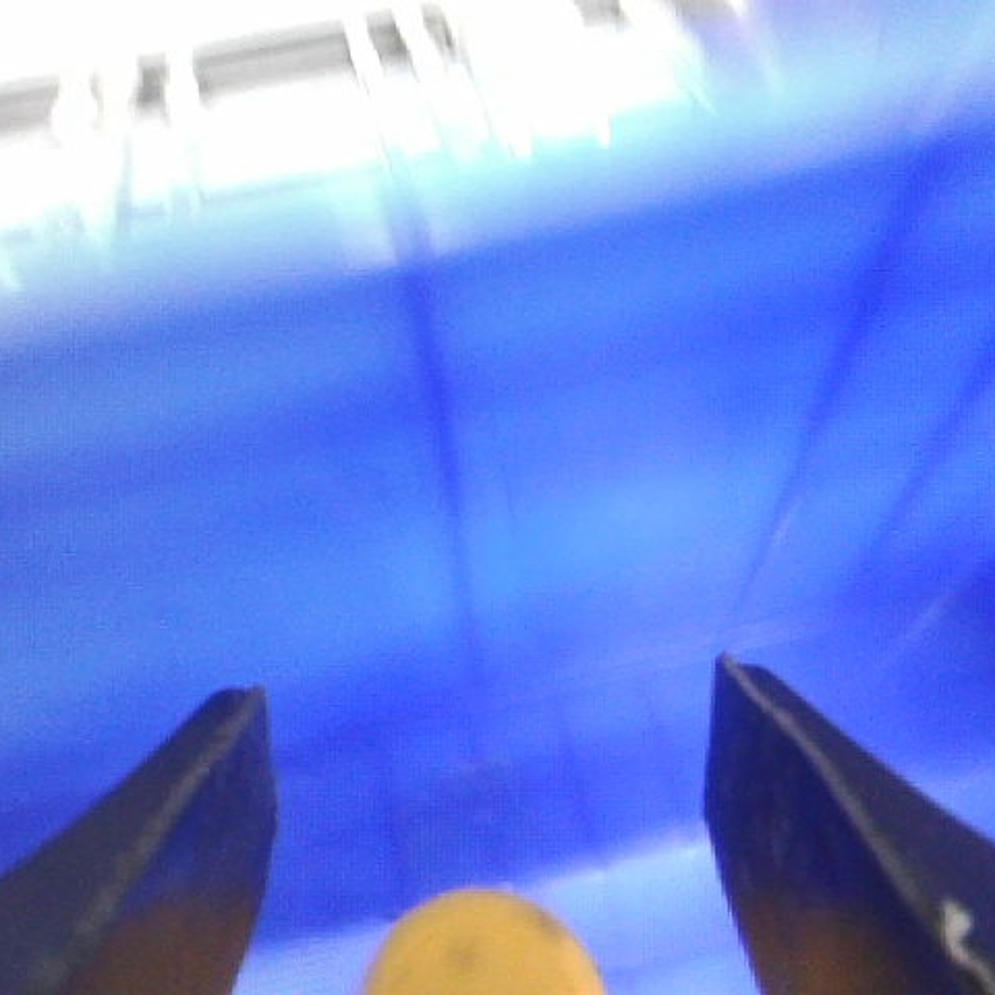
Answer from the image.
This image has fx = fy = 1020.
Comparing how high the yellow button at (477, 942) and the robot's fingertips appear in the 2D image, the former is lower.
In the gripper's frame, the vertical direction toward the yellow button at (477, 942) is down.
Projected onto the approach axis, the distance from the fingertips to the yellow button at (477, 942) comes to 3.9 cm.
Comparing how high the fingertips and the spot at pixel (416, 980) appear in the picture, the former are higher.
